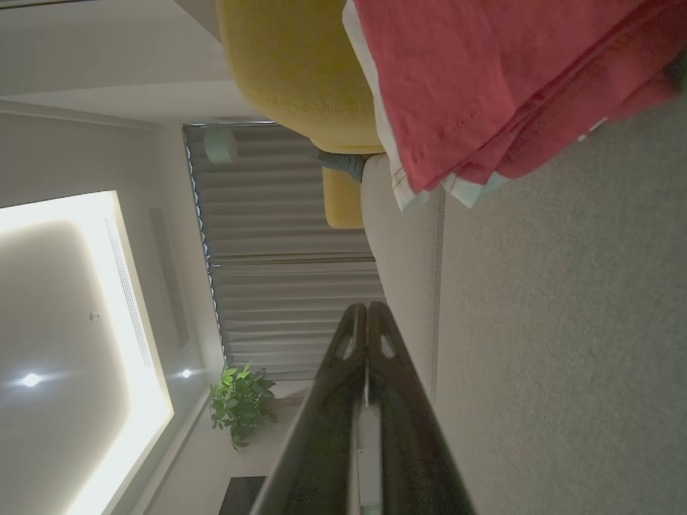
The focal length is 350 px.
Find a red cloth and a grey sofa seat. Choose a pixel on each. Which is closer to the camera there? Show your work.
Red cloth: at (508, 74), depth: about 11.9 cm
Grey sofa seat: at (616, 345), depth: about 15.1 cm
Comparison: 11.9 < 15.1
Answer: red cloth
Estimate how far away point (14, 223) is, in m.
1.966
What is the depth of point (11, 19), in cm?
141.0
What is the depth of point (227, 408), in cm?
356.4
